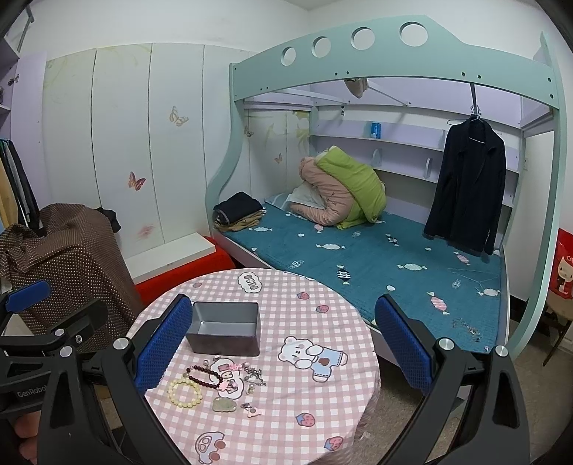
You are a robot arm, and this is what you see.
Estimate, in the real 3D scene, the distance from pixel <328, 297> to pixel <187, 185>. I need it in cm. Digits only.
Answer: 132.3
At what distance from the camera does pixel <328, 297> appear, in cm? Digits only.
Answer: 55.7
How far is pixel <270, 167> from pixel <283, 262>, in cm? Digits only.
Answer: 103.7
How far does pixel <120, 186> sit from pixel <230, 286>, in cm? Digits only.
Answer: 113.8
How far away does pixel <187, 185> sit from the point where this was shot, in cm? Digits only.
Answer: 148.3
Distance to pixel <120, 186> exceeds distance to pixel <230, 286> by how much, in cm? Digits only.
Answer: 54.6
